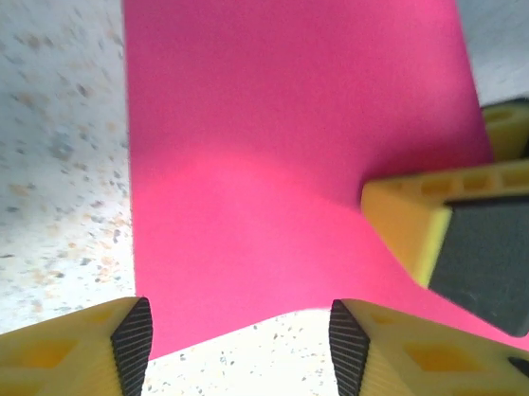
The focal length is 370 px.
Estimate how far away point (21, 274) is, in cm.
11.9
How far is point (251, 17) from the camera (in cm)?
13.6
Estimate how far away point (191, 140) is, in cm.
13.9
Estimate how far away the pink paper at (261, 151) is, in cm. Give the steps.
True size ≈ 14.4 cm
Endpoints: (131, 155), (488, 146)
Apparent size = √((488 − 131)² + (155 − 146)²) = 357 px
Distance = focal length × true size / apparent size = 370 × 14.4 / 357 = 14.9 cm
